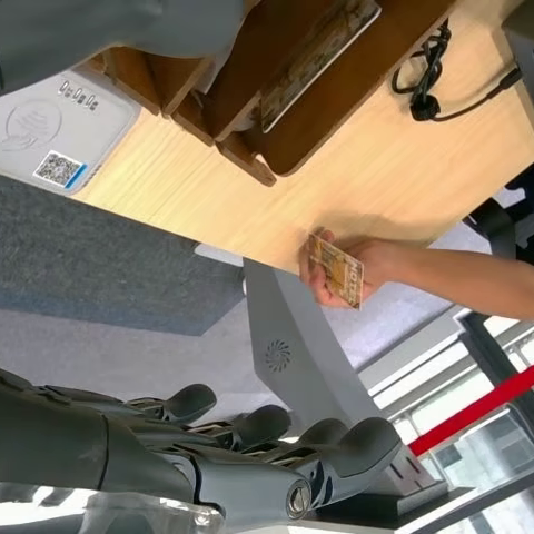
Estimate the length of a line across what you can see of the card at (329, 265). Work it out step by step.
Physical size ≈ 7.2 cm
Opposite edges: (308, 250), (362, 288)
Size in the image = √((362 − 308)² + (288 − 250)²) = 66 px
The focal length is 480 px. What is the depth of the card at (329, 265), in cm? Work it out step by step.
Distance = focal length × physical size / size in the image = 480 × 7.2 / 66 = 52.4 cm
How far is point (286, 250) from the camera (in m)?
0.511
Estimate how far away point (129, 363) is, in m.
2.296
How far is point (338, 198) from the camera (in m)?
0.467
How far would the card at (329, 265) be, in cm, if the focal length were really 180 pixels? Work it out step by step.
Distance = focal length × physical size / size in the image = 180 × 7.2 / 66 = 19.6 cm
